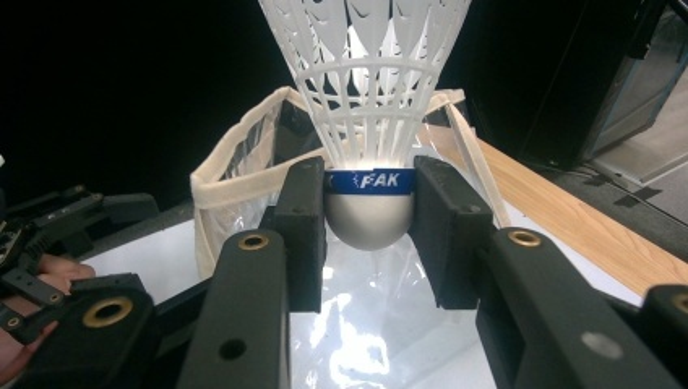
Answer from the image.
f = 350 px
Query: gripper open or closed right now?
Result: It's closed on the object between its jaws.
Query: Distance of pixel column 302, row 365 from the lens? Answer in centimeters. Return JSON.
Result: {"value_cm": 29.2}
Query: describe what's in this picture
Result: A dark gripper holds a white shuttlecock with a blue band above a clear, cream-trimmed bag on a white surface, with part of another gripper and a hand at the left edge.
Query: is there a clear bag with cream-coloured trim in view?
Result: Yes, there is.
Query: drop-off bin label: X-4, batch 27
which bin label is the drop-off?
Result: The drop-off bin label is X-4.
